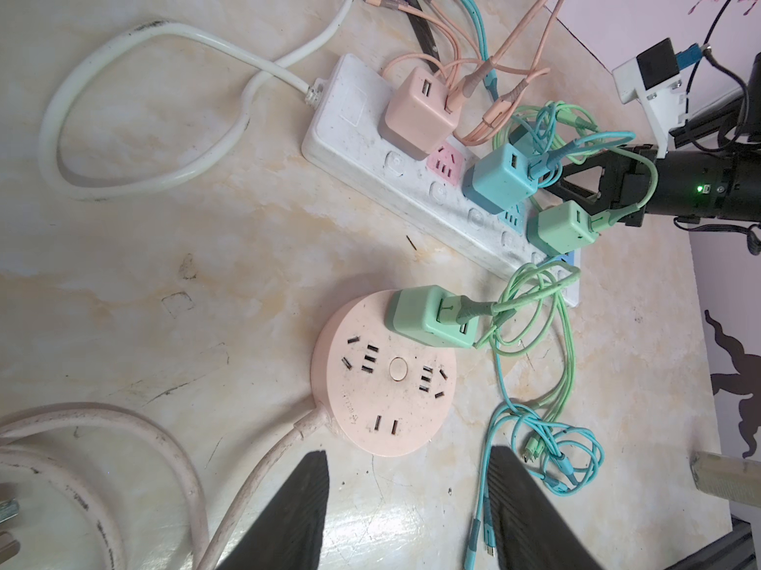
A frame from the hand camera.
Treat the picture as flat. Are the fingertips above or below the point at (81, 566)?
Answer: above
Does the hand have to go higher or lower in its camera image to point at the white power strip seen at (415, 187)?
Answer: up
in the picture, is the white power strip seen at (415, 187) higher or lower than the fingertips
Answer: higher
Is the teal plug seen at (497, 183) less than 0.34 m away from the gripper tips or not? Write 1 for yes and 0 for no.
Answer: 1
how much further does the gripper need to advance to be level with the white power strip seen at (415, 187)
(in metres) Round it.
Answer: 0.19 m
